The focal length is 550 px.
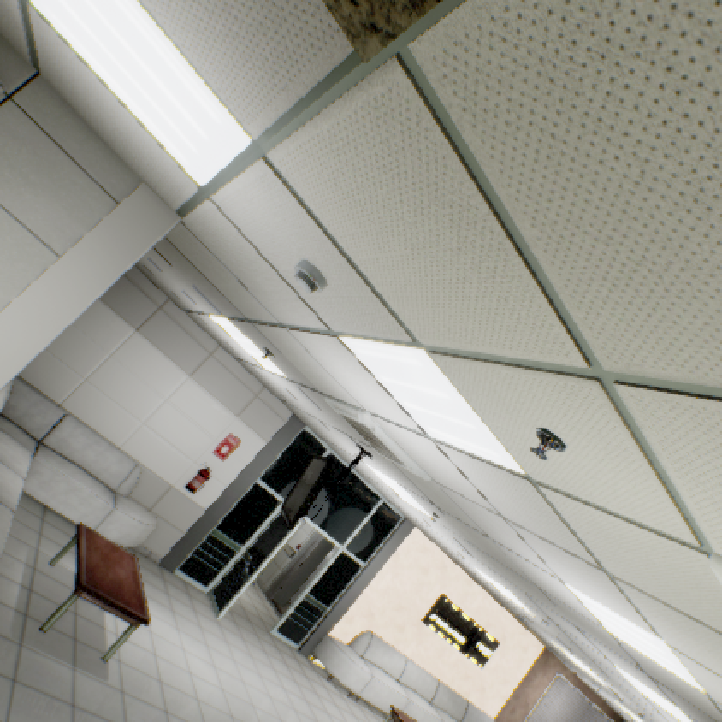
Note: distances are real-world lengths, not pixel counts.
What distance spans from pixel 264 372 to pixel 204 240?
12.9 feet

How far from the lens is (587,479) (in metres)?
2.23

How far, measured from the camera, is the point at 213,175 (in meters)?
2.66

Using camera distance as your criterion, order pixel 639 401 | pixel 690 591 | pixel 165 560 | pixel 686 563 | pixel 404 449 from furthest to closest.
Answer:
pixel 165 560 > pixel 404 449 > pixel 690 591 > pixel 686 563 > pixel 639 401

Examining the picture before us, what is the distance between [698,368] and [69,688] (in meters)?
5.30

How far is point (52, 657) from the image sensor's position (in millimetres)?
4694

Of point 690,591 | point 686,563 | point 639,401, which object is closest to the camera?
point 639,401

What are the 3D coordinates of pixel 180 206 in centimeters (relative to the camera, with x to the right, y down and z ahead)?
(-108, -92, 357)

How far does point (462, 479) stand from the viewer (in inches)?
159

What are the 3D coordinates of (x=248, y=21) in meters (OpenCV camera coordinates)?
(-0.27, -0.84, 1.51)

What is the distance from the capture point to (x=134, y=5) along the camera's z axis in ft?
6.31

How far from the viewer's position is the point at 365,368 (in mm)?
3488

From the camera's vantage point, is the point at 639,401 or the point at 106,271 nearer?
the point at 639,401

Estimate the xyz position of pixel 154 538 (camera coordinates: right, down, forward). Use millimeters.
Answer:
(-3305, 2906, 8892)

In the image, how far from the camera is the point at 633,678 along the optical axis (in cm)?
613

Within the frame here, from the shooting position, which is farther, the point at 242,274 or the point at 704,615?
the point at 242,274

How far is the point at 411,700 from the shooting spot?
10.3 metres

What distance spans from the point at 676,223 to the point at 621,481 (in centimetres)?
131

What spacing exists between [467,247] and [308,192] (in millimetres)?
740

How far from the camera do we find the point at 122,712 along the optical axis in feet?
15.3

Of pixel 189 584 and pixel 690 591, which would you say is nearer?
pixel 690 591

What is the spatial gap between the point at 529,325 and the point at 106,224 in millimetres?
3019

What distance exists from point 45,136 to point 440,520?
228 inches
